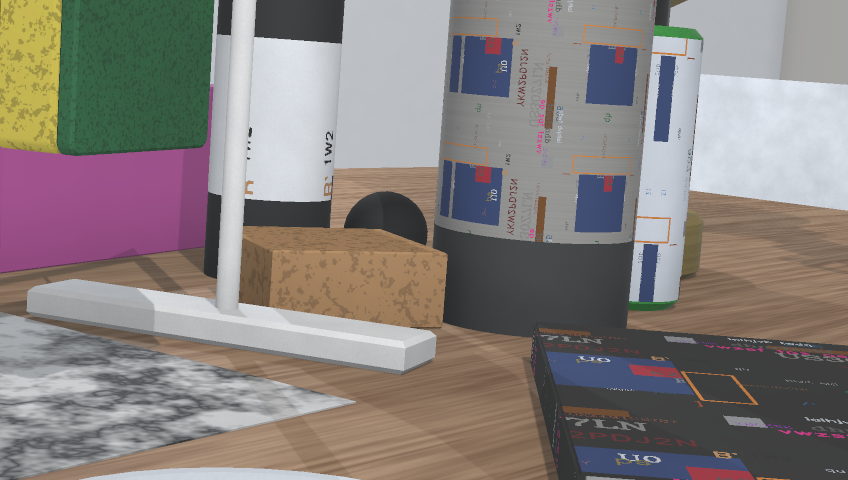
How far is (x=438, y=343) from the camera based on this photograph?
58.5 centimetres

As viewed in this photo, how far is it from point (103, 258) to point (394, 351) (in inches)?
10.31

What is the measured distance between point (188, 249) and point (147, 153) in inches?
2.60

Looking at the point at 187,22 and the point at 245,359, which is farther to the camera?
the point at 245,359

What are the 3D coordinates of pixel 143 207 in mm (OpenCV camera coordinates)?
(-143, -17, 757)

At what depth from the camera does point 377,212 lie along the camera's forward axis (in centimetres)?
73.4

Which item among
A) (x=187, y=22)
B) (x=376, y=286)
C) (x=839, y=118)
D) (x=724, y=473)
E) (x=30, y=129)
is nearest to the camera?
(x=724, y=473)

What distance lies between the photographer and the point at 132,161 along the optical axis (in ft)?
2.443

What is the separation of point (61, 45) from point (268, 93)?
0.273 m

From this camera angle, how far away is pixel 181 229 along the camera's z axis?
0.787 meters

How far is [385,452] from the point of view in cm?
41.9

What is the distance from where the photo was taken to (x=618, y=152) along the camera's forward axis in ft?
2.015

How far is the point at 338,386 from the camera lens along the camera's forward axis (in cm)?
49.7

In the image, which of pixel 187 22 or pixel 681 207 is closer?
pixel 187 22

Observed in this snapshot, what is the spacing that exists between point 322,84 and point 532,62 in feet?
0.434

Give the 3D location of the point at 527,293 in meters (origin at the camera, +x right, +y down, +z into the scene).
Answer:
(0.043, 0.022, 0.610)

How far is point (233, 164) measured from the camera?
0.551m
